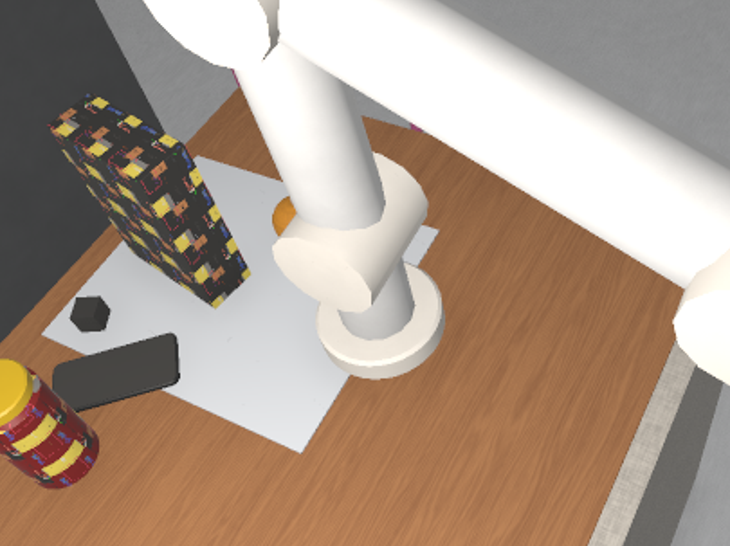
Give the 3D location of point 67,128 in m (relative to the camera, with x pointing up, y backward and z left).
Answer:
(0.153, -0.897, 0.313)

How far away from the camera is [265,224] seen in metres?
1.065

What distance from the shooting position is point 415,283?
91.7cm

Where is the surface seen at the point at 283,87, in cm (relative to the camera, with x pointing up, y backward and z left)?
(13.7, -61.6, 6.0)

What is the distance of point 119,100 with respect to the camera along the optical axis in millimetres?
1431

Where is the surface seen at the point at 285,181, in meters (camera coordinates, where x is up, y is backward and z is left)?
(0.079, -0.718, 0.068)

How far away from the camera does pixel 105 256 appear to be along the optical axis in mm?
1089

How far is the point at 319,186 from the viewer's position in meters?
0.698

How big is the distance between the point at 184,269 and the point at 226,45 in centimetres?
42.7

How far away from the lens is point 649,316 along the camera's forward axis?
34.43 inches

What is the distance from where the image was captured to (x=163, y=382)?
938 mm

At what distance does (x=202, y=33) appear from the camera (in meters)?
0.574

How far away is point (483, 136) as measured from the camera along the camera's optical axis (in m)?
0.508
